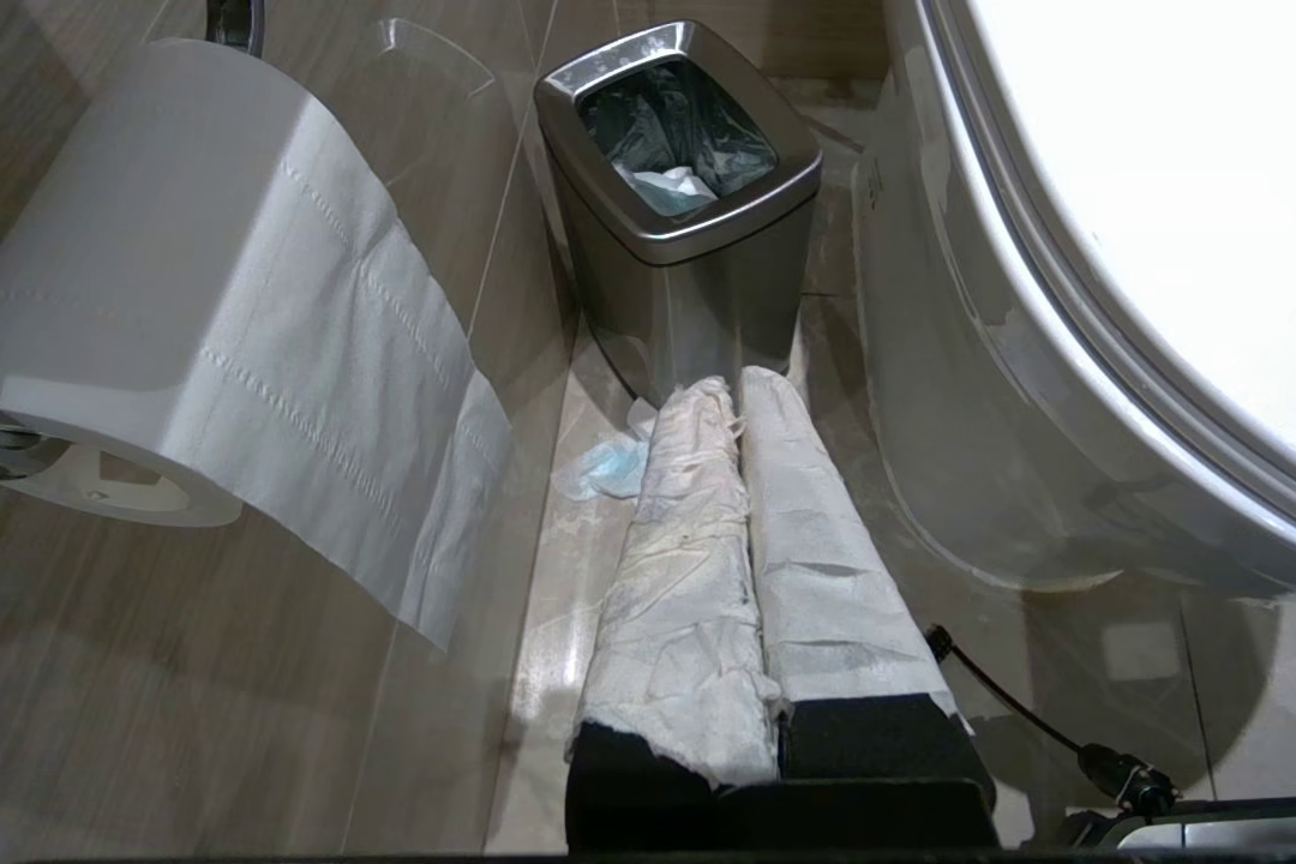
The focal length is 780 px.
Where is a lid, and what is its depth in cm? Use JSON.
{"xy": [663, 238], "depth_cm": 57.8}
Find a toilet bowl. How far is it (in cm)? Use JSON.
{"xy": [1138, 181], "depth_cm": 35.4}
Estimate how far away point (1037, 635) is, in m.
0.68
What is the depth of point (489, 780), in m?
0.65
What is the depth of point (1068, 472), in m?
0.42
